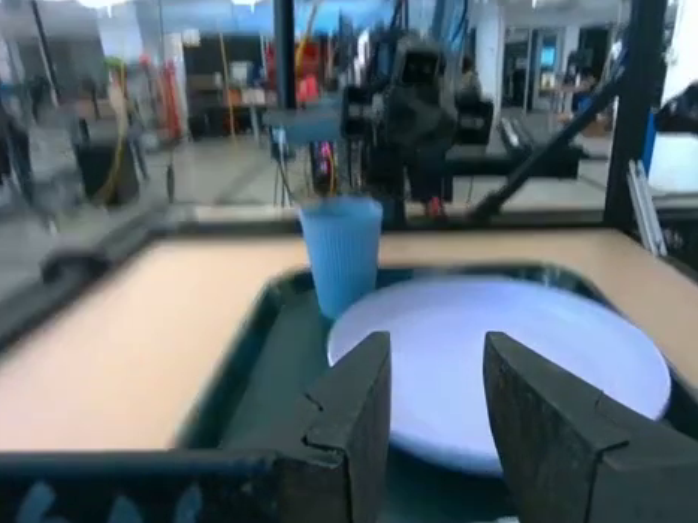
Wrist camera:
Estimate, in the real 3D scene, the distance from the spot at (x=189, y=313) to the spot at (x=51, y=310). [cm] No need to be exact. Number only. 16
Estimate the distance between the camera and the spot at (x=468, y=129). [cm] No need to be exact. Number only. 56
Where along the depth axis is the spot at (x=189, y=313), counting from the camera in cm? No need to be exact. Number only. 57
Tell me how far into the scene the spot at (x=51, y=310) sits, measured from the camera. [cm] No need to be exact. Number only. 59
What's the distance between the spot at (x=582, y=45) and the spot at (x=468, y=129) in cm? No need to be exact. Number only. 483
Distance from the spot at (x=526, y=99) to the spot at (x=423, y=308) in cm? No need to be exact. Number only. 490
From the camera's viewpoint, is the spot at (x=526, y=99) closer in than the spot at (x=423, y=308)? (Y/N) N.
which is deeper the spot at (x=420, y=244) or the spot at (x=582, y=45) spot at (x=582, y=45)
